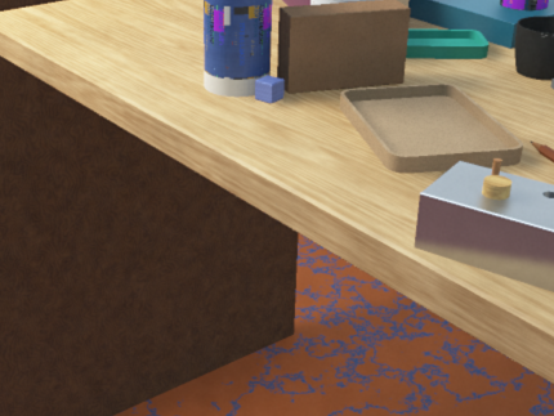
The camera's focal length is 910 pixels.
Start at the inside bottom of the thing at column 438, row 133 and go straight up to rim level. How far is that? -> 1 cm
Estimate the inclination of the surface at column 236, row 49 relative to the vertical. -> 0 deg
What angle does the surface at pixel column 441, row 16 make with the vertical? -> 0 deg
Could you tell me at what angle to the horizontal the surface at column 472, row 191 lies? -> 0 deg
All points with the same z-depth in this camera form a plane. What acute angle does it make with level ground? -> 63 deg
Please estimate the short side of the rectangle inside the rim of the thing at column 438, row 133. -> 9 cm
